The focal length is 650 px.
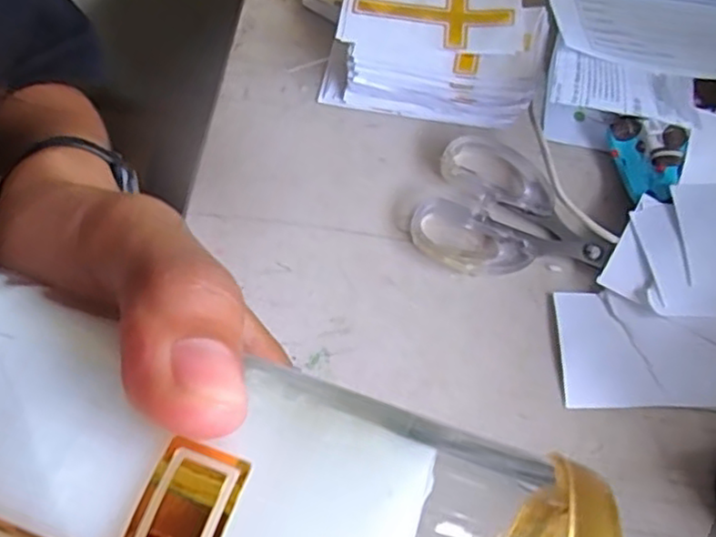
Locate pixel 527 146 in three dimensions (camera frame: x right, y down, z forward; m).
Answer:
(0.097, -0.070, 0.370)

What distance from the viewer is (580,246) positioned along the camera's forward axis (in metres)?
0.354

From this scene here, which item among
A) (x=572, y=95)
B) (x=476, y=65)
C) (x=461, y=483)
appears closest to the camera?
(x=461, y=483)

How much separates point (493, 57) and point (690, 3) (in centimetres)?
15.6

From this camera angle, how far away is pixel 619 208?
1.201 feet

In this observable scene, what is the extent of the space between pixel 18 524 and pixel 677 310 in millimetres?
320

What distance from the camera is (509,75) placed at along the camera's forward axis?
361 mm

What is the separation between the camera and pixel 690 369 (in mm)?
330

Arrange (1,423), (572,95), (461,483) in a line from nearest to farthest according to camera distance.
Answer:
(1,423) < (461,483) < (572,95)

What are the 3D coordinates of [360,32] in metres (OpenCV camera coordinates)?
(0.002, -0.138, 0.374)

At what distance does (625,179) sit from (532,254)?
73mm

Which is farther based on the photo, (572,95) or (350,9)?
(350,9)

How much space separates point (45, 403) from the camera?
10.5 cm

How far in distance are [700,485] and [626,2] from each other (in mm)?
291

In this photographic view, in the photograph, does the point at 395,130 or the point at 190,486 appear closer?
the point at 190,486

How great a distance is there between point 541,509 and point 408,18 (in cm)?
32.4

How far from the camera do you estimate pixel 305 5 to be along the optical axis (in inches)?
16.43

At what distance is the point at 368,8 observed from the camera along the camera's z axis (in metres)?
0.383

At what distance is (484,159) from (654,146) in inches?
3.72

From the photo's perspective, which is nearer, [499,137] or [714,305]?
[714,305]

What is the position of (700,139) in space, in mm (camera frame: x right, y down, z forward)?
(188, -71, 357)

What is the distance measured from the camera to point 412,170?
373mm

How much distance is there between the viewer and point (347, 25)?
0.377 meters
